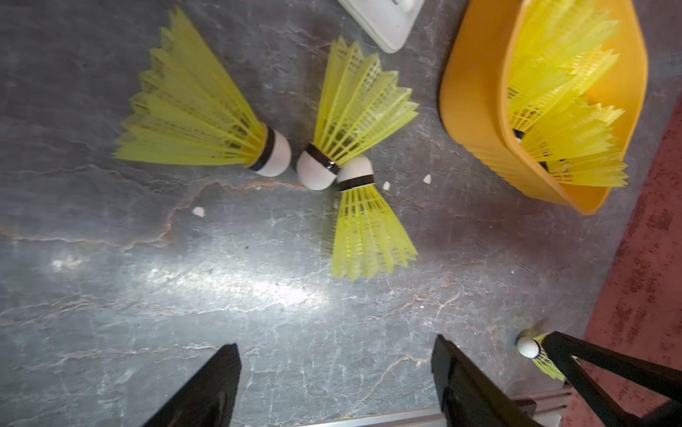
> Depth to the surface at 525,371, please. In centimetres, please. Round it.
44 centimeters
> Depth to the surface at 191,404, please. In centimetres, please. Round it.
7 centimeters
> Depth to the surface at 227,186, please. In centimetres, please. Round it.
16 centimeters
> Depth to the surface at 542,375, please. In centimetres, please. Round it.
48 centimeters
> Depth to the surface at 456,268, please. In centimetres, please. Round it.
29 centimeters
